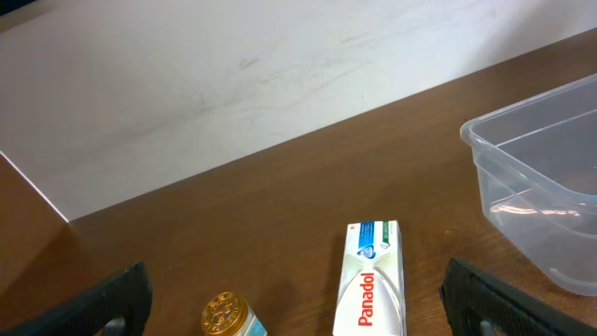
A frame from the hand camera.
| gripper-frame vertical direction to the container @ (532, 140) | down |
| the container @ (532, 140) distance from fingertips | 11.5in |
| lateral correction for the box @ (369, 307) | right |
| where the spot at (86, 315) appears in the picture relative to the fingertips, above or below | below |
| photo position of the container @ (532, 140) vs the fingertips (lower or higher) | higher |
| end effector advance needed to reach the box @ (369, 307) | 3.6in |
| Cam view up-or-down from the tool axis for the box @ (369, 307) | down |
